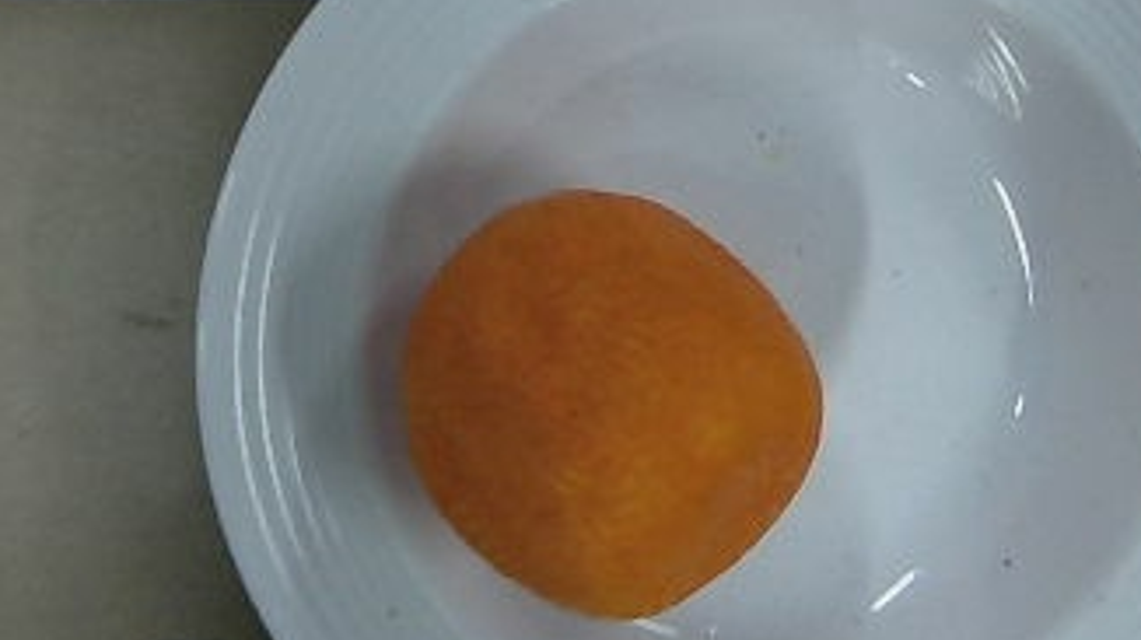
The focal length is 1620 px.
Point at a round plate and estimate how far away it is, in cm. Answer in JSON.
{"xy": [862, 26], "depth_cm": 34.4}
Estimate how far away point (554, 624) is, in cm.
34.6
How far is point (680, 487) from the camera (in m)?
0.299
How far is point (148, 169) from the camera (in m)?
0.351
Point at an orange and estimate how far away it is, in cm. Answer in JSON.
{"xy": [614, 386], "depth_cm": 30.2}
